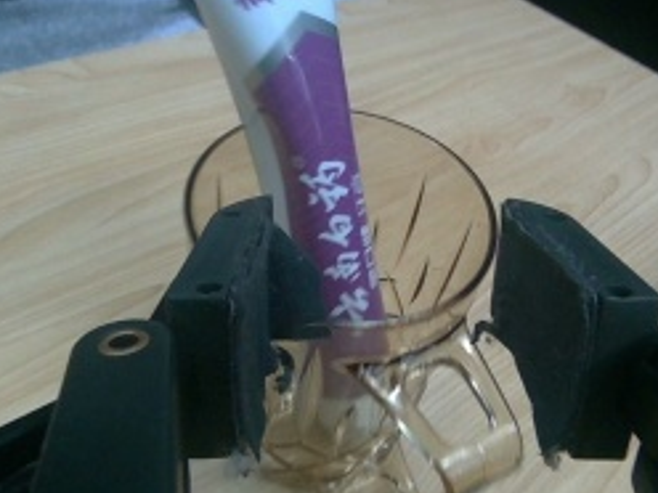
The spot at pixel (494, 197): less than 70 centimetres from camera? Yes.
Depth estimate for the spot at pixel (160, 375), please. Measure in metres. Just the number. 0.066
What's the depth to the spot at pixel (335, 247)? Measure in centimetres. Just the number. 11.2
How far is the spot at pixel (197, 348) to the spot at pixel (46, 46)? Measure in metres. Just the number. 1.579
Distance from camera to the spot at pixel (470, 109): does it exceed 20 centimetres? Yes.
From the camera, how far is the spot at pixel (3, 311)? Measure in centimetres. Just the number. 22.6
